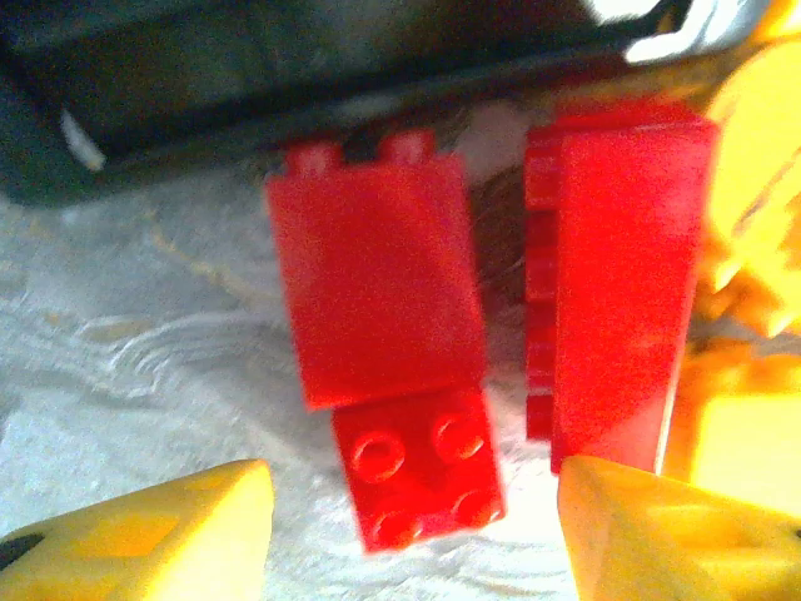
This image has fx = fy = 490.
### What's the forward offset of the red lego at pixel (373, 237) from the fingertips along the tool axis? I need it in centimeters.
0.7 cm

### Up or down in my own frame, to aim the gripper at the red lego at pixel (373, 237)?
up

